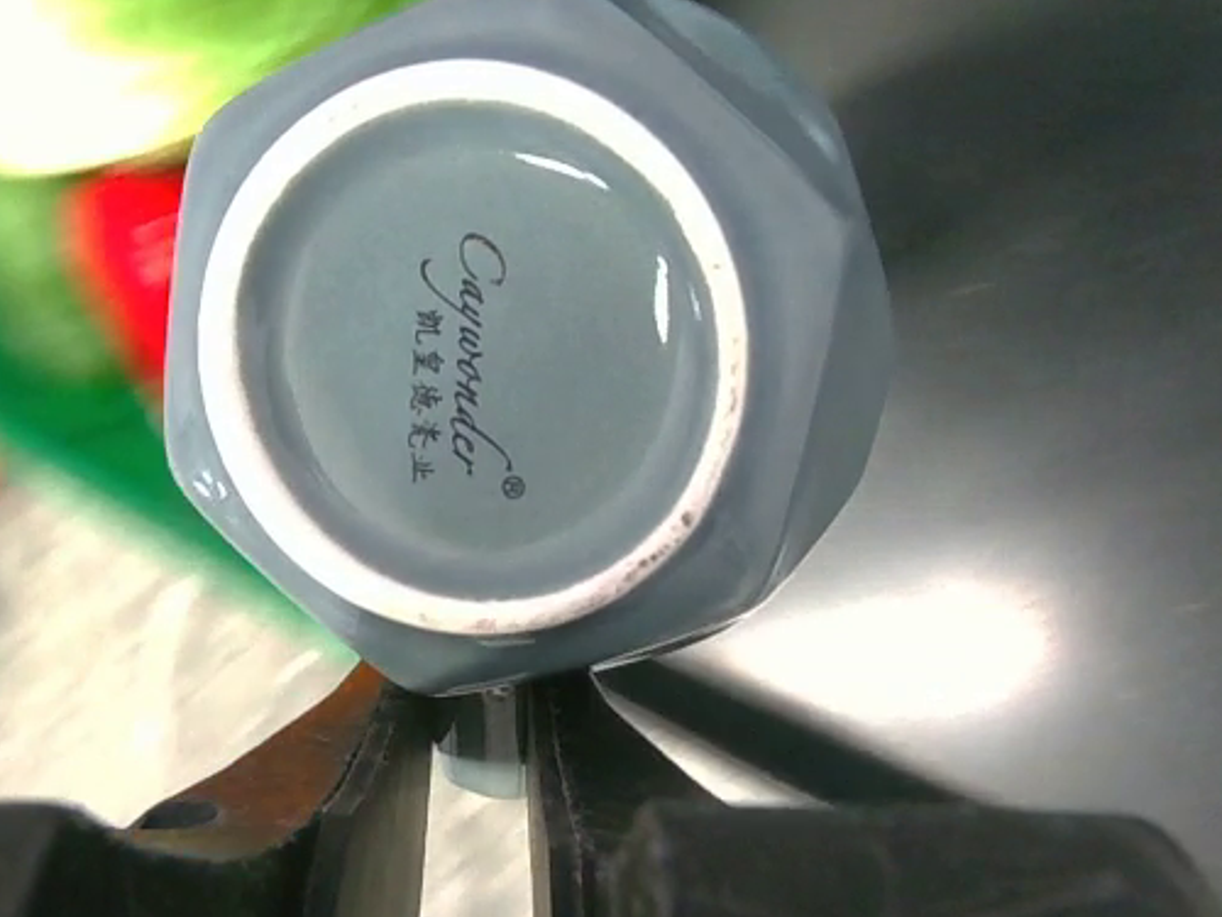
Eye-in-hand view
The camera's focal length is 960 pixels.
the teal glazed mug located at <526, 380> real width (cm): 6.4
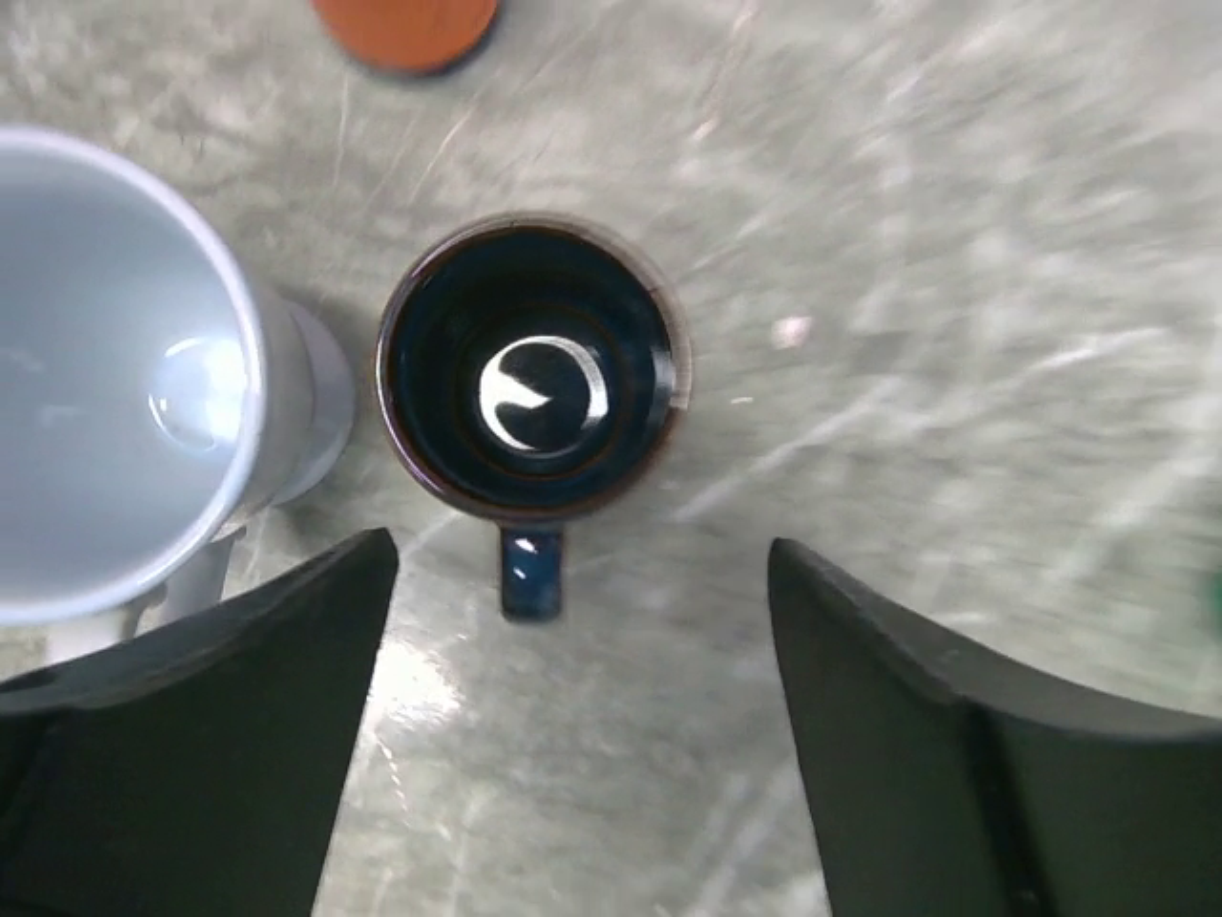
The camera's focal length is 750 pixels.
the mug located at <531, 371> real width (cm): 6.1
